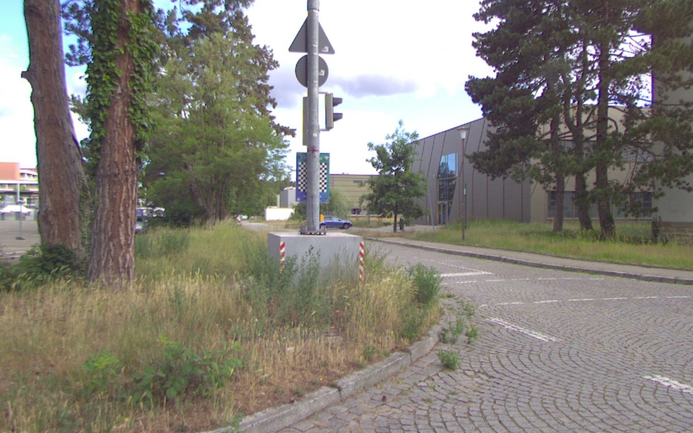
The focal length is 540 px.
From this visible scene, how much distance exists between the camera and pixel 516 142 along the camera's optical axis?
2676 centimetres

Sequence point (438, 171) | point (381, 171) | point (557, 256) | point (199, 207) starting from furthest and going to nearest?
point (438, 171), point (199, 207), point (381, 171), point (557, 256)

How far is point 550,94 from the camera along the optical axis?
26348 millimetres

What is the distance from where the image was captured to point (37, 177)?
855 cm

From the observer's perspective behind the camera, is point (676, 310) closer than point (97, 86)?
No

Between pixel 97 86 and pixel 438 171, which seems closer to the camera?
pixel 97 86

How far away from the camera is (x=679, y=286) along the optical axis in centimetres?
1164

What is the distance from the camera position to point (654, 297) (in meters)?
9.74

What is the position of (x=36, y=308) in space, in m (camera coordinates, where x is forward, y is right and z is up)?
(6.78, -3.98, -1.13)

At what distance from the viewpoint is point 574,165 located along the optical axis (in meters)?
24.6

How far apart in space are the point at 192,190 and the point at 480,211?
2622 centimetres

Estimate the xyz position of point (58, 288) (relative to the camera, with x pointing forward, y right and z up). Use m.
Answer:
(7.22, -3.94, -0.95)

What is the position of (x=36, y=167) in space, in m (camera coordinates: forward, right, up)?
(8.62, -5.08, 0.77)

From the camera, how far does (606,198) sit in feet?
98.3

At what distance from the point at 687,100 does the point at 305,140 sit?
2488 cm

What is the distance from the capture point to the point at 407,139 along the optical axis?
124 feet

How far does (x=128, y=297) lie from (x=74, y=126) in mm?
4017

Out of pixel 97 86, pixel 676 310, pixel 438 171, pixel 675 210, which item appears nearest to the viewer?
pixel 97 86

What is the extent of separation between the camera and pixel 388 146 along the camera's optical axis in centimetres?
3709

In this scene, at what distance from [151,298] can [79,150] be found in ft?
11.1

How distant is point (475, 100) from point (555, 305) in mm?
25698

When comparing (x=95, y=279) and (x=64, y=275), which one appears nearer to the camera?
(x=95, y=279)

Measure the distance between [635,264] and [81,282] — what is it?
14706mm
